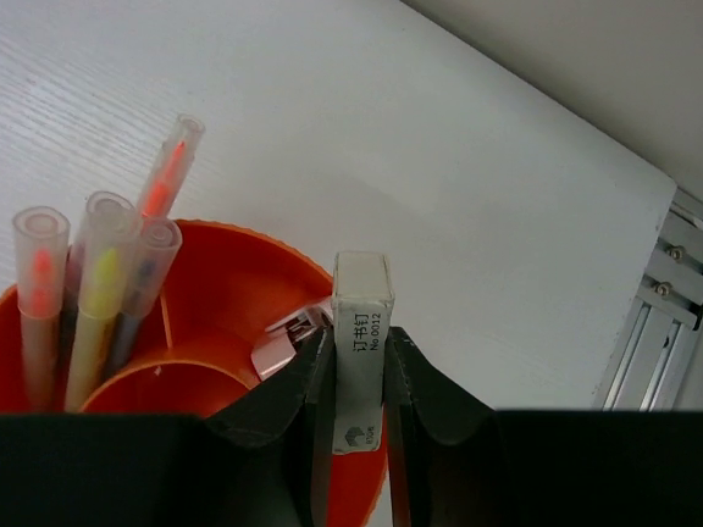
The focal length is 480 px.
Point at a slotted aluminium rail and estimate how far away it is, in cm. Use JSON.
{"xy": [690, 283], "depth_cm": 34.9}
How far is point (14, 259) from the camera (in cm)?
23.2
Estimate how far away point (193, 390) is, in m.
0.230
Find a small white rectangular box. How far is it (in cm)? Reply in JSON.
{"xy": [363, 303], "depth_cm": 11.9}
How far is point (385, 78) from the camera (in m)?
0.277
